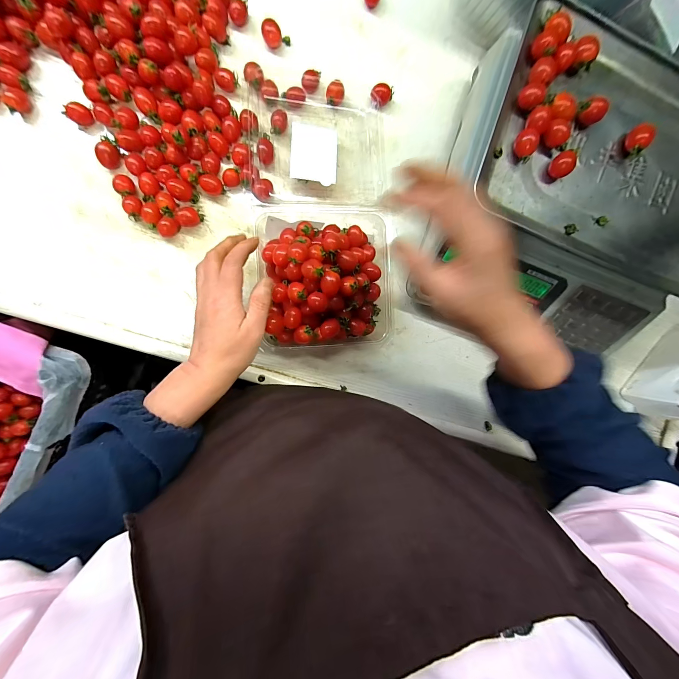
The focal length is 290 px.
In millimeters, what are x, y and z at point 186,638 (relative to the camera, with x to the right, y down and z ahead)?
(-65, 127, 124)

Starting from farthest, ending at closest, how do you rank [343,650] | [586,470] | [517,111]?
[517,111], [586,470], [343,650]

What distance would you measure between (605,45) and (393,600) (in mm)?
589

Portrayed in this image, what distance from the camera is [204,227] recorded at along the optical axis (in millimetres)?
393

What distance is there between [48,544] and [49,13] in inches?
21.39

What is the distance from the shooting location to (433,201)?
0.217m

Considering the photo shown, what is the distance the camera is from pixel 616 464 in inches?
10.01

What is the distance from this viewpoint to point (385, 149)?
426mm

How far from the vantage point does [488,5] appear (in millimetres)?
391

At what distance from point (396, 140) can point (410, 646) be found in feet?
1.708

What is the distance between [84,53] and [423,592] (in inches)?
24.23

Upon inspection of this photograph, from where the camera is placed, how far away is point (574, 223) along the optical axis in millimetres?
329

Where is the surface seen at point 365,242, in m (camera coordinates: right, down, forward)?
(0.034, -0.126, 0.379)

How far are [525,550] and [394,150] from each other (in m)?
0.477

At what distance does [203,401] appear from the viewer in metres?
0.284

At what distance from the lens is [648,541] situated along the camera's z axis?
8.13 inches

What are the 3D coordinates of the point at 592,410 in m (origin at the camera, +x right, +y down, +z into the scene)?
(0.222, 0.062, 0.256)

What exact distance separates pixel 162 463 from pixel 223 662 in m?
0.183

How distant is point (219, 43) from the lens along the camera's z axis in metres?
0.384

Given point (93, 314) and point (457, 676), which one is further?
point (93, 314)

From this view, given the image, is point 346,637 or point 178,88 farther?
point 178,88

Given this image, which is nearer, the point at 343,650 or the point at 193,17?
the point at 343,650

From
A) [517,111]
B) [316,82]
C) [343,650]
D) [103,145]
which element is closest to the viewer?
[343,650]
